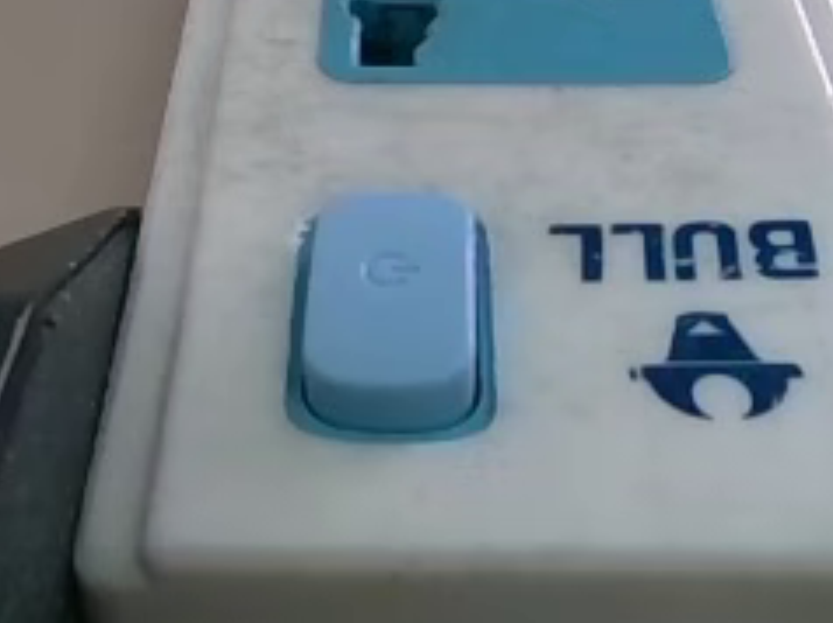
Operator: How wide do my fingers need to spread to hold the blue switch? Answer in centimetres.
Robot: 1.1 centimetres.
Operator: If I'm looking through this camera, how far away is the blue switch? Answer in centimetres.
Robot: 8.1 centimetres.
